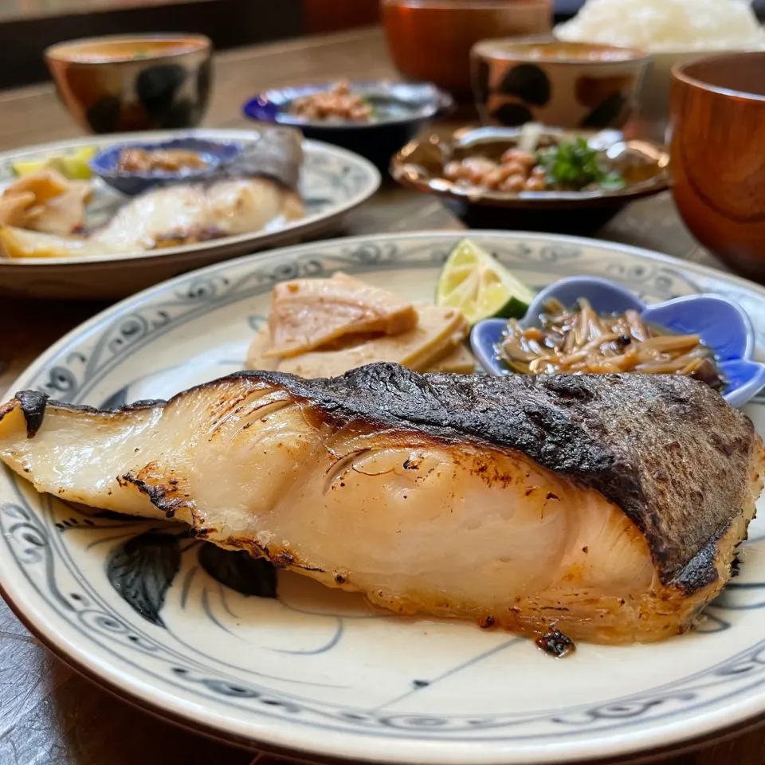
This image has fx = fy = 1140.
camera-to-shallow brown dish @ 488,202 minus camera-to-enoki mushroom dish @ 603,345? Roughly 6.8 centimeters
camera-to-brown glazed cup @ 555,82 minus camera-to-pixel 688,517? Roughly 25.3 centimeters
camera-to-blue flower-shaped small dish @ 366,134 minus camera-to-lime wedge @ 480,286? Roughly 14.9 centimeters
Based on this photo, what's the distance between the enoki mushroom dish @ 603,345 and the blue flower-shaped small dish @ 366,134? Roughly 22.6 centimeters
How far into the scene is the small plate with food @ 532,174, counting from the camera? Roughly 51.0 centimeters
What's the camera's distance to pixel 33,202? Roughly 49.0 centimeters
How far are the shallow brown dish @ 488,202 and pixel 33,202 from each other? Roughly 19.5 centimeters
